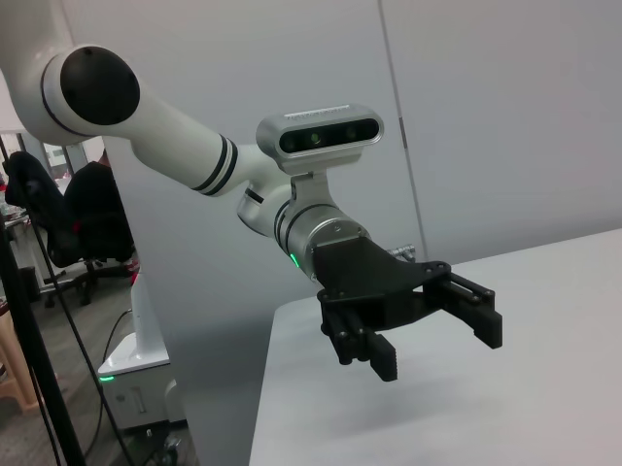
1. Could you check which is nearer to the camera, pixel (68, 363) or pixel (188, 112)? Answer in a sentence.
Pixel (188, 112) is closer.
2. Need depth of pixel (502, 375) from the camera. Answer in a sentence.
It's roughly 51.7 cm from the lens.
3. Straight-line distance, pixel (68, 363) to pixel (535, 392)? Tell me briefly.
About 259.6 cm, straight-line.
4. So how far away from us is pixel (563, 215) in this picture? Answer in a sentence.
That's 86.4 cm.
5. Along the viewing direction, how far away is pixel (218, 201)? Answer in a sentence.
Pixel (218, 201) sits about 84.4 cm away.
